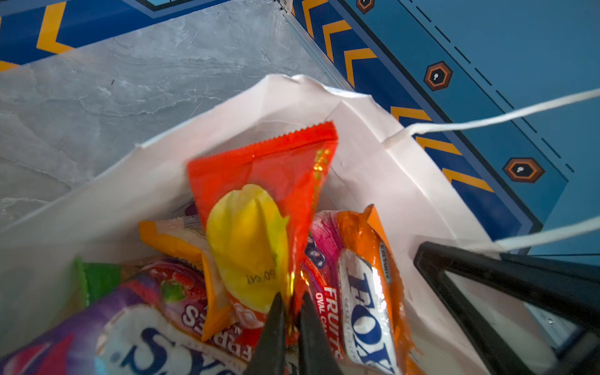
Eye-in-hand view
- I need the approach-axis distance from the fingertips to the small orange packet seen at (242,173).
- About 4.0 cm
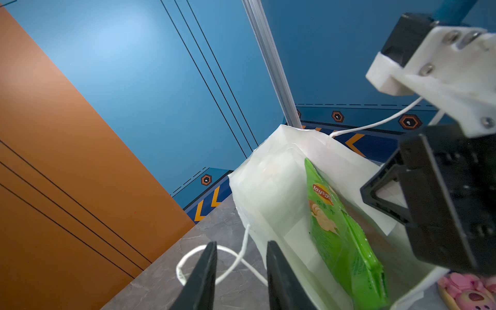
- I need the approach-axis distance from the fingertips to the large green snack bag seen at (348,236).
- About 5.9 cm
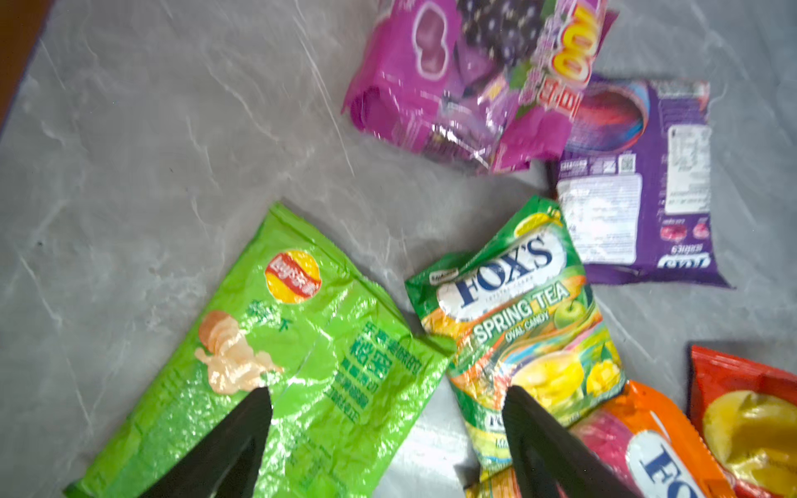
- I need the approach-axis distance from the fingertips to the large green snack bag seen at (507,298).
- About 9.7 cm
